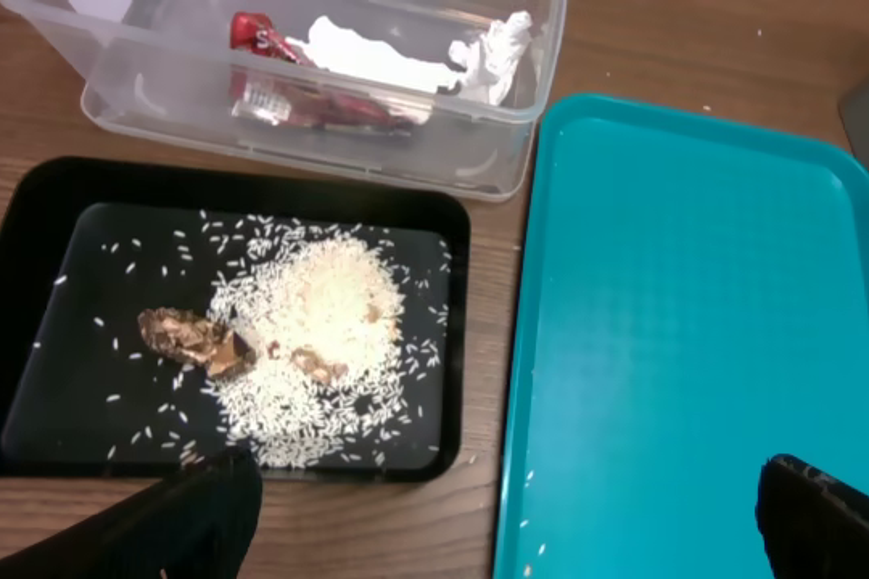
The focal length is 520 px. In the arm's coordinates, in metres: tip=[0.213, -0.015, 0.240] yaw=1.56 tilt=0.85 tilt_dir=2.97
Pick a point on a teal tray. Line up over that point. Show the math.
Teal tray: at (712, 354)
Going straight down, the gripper lands at: (436, 490)
Offset right in the image ≈ 0.194 m
Offset up in the image ≈ 0.096 m
Image right, in the arm's axes = (cos(yaw), sin(yaw)) = (cos(1.56), sin(1.56)) = (0.011, 1.000)
Image up, in the arm's axes = (-sin(yaw), cos(yaw)) = (-1.000, 0.011)
Move = offset right × image right + offset up × image up = 0.194 × (0.011, 1.000) + 0.096 × (-1.000, 0.011) = (-0.094, 0.195) m
New position = tip + move = (0.213, -0.015) + (-0.094, 0.195) = (0.119, 0.180) m
Length of the move = √((-0.094)² + 0.195²) = 0.216 m
Already lined up (within 0.02 m)? 0.216 ≥ 0.02, so no
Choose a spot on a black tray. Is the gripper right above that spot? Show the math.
Black tray: at (89, 203)
Going straight down, the gripper lands at: (436, 490)
Offset right in the image ≈ -0.240 m
Offset up in the image ≈ 0.172 m
Image right, in the arm's axes = (cos(yaw), sin(yaw)) = (cos(1.56), sin(1.56)) = (0.011, 1.000)
Image up, in the arm's axes = (-sin(yaw), cos(yaw)) = (-1.000, 0.011)
Move = offset right × image right + offset up × image up = -0.240 × (0.011, 1.000) + 0.172 × (-1.000, 0.011) = (-0.175, -0.238) m
New position = tip + move = (0.213, -0.015) + (-0.175, -0.238) = (0.038, -0.253) m
Length of the move = √((-0.175)² + (-0.238)²) = 0.295 m
Lined up (within 0.02 m)? 0.295 ≥ 0.02, so no
